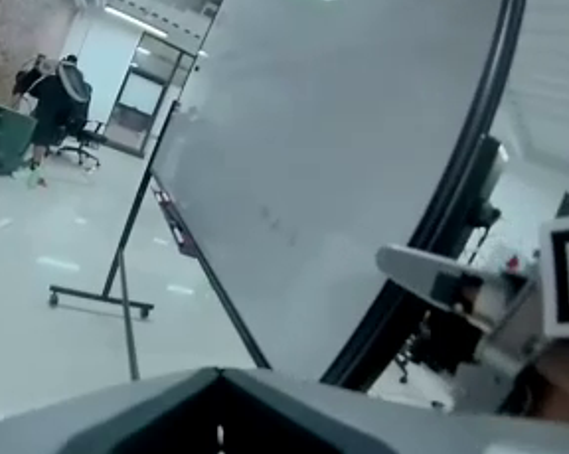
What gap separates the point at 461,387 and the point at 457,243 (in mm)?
109

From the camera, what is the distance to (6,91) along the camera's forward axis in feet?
7.038

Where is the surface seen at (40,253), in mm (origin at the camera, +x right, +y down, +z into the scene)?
(-1381, 163, 1328)

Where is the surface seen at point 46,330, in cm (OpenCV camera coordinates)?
(-97.9, 45.9, 95.4)

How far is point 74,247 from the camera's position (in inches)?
62.68

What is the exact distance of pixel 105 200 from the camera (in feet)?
8.522

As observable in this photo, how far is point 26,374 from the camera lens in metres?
0.739

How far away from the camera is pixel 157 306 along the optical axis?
1.578 metres

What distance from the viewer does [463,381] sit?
7.71 inches

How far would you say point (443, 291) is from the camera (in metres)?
0.199

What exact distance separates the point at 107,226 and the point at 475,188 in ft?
8.106

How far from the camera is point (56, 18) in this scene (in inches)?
109.62

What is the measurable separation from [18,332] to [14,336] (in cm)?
2.8

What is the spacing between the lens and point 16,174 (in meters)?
1.981

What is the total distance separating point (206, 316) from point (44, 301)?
0.966 m

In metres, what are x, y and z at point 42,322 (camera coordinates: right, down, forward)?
(-1.018, 0.434, 0.971)
